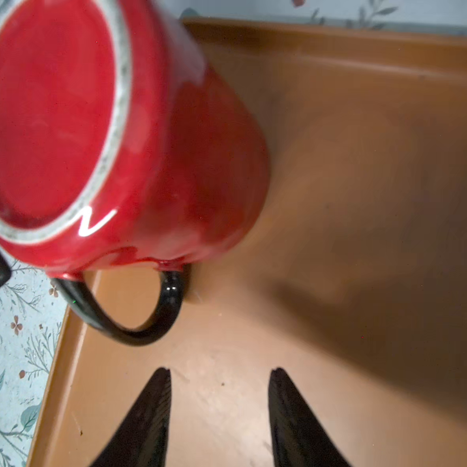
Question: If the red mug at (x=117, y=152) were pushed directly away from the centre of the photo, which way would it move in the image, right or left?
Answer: left

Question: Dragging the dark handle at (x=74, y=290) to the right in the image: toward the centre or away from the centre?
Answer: toward the centre

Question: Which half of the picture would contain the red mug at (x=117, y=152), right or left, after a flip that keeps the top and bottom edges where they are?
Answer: right

